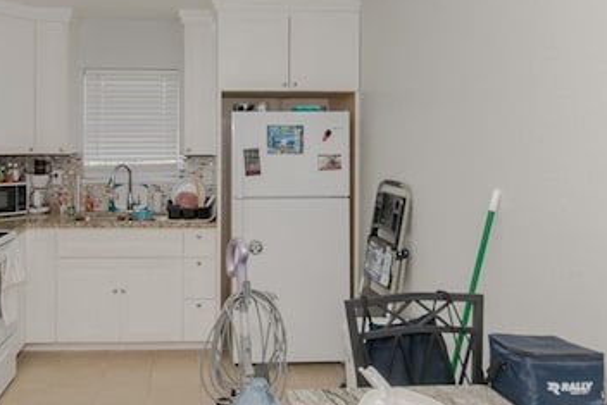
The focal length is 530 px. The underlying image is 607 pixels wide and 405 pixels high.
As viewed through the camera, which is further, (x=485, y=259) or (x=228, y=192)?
(x=228, y=192)

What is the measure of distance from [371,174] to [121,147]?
2.06 m

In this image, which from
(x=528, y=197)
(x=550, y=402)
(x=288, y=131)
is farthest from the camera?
(x=288, y=131)

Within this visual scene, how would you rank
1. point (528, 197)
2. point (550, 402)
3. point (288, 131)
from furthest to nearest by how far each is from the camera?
point (288, 131) → point (528, 197) → point (550, 402)

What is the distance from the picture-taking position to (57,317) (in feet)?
12.2

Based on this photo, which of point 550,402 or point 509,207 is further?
point 509,207

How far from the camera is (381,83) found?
10.9 ft

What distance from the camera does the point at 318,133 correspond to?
11.8ft

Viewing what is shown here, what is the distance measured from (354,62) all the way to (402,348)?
227 centimetres

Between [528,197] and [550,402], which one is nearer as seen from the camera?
[550,402]

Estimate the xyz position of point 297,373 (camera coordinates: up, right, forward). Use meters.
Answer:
(-1.10, -0.06, 3.69)

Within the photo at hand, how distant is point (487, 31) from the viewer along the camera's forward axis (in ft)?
6.94

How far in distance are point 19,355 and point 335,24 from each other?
323cm

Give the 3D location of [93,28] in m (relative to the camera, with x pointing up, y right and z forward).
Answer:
(1.42, -1.72, 4.06)

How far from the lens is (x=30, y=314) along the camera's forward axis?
12.0 ft

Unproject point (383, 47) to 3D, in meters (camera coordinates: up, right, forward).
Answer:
(0.95, 0.48, 3.28)

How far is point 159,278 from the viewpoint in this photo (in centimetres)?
380

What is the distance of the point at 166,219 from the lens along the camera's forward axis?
154 inches

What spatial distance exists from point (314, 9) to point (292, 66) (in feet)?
1.39

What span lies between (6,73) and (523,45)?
334 cm

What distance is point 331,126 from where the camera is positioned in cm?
360

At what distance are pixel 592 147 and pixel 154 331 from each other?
309cm

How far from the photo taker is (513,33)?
1.95 metres
